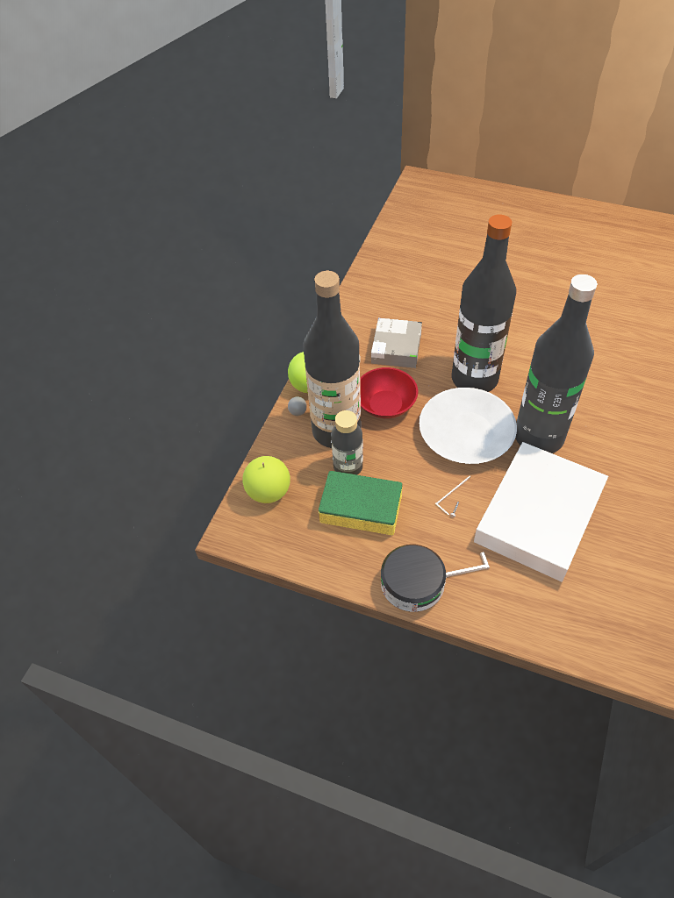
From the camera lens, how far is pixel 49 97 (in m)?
3.51

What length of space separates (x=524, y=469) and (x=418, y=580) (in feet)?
0.77

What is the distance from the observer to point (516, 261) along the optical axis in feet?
4.54

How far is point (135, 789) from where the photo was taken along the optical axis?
1762mm

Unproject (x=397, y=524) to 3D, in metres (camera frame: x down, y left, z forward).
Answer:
(0.107, -0.086, 1.068)

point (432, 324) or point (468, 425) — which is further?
point (432, 324)

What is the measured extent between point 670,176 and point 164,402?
1.62 meters

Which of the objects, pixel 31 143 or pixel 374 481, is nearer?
pixel 374 481

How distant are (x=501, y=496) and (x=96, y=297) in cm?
213.4

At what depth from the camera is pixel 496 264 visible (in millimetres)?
1020

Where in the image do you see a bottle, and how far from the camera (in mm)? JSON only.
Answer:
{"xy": [485, 313], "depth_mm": 1063}

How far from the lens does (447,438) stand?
1.15 meters

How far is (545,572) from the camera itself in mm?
1009

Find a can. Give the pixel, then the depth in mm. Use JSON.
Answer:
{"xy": [412, 578], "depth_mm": 980}

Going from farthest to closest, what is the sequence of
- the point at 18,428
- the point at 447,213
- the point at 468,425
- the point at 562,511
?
the point at 18,428 → the point at 447,213 → the point at 468,425 → the point at 562,511

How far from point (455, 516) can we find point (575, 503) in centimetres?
16.4

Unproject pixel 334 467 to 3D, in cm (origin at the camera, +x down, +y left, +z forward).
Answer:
(2.8, 0.3, 111.9)

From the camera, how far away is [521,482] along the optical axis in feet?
3.47

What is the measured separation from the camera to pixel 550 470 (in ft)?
3.51
